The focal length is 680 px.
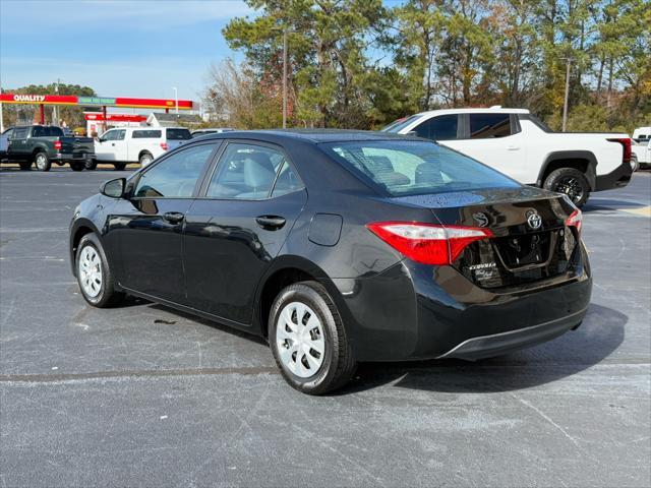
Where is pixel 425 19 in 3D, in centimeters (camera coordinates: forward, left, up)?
(4641, -685, 1532)

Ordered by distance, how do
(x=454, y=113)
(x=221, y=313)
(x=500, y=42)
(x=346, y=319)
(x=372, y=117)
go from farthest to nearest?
(x=500, y=42)
(x=372, y=117)
(x=454, y=113)
(x=221, y=313)
(x=346, y=319)

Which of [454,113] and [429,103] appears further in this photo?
[429,103]

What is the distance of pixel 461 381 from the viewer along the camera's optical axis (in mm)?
4340

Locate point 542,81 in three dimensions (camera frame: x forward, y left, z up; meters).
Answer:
(56.22, -17.97, 13.43)

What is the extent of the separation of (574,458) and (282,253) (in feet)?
6.28

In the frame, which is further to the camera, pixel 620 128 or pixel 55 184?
pixel 620 128

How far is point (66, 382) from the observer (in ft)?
13.9

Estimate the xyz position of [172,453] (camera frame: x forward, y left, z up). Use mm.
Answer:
(3307, 745, -1023)

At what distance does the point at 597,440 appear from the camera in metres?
3.51

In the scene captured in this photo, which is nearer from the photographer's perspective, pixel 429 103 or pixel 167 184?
pixel 167 184

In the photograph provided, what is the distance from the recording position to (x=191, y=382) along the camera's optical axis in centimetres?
425

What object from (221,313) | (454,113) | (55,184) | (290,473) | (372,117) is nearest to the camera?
(290,473)

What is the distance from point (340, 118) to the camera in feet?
144

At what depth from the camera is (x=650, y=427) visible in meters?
3.69

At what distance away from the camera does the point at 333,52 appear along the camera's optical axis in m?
43.5

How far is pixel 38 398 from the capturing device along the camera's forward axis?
13.1 ft

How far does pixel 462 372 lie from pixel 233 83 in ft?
174

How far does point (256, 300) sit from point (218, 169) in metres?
1.06

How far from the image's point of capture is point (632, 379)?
4371mm

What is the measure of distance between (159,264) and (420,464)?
2.68 meters

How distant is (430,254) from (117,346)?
260 cm

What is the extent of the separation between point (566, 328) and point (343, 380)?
1.36 m
